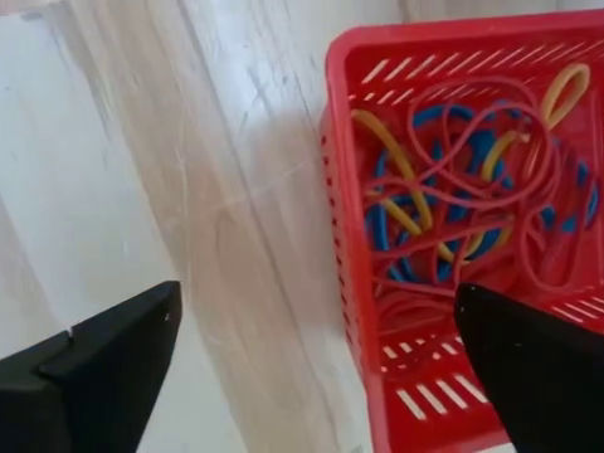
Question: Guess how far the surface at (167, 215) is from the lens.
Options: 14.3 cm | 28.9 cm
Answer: 14.3 cm

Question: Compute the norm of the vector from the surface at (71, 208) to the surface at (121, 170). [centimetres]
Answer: 2.1 cm

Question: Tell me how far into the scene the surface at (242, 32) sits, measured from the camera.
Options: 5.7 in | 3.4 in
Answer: 5.7 in

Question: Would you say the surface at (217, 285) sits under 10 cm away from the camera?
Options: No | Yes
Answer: No

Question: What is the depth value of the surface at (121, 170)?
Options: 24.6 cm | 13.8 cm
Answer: 13.8 cm

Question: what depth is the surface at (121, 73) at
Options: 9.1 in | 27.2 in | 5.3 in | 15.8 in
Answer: 5.3 in

